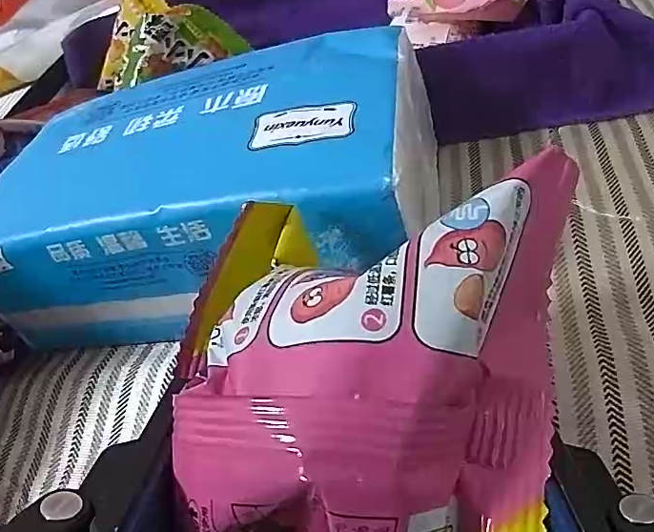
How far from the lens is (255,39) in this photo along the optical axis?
344 mm

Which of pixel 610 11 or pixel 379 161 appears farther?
pixel 610 11

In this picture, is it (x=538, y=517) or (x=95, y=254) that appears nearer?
(x=538, y=517)

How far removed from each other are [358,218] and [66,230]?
84mm

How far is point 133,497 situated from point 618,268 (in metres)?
0.140

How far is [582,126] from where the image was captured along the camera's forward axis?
7.97 inches

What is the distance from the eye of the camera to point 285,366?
85 millimetres

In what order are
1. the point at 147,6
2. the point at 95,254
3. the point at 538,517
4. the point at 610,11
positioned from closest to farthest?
the point at 538,517 → the point at 95,254 → the point at 610,11 → the point at 147,6

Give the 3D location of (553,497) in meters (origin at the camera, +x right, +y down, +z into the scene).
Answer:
(0.034, 0.035, 0.079)

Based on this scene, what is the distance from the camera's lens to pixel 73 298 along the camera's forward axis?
0.585ft

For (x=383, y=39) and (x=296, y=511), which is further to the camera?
(x=383, y=39)

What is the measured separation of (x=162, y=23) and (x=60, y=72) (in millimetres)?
139

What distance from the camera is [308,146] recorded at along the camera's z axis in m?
0.141

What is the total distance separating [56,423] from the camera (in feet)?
0.591

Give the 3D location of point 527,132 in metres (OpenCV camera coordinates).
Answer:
(0.076, -0.051, 0.210)

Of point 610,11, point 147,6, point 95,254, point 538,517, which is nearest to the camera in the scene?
point 538,517

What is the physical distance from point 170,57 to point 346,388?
25.8 cm

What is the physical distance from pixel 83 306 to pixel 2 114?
37.4cm

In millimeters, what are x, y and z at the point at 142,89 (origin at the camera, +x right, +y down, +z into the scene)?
(-68, -64, 200)

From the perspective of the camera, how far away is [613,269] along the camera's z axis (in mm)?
155

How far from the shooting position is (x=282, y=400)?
0.269ft

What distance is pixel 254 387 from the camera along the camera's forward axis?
3.37 inches

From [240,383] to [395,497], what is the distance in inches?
1.13
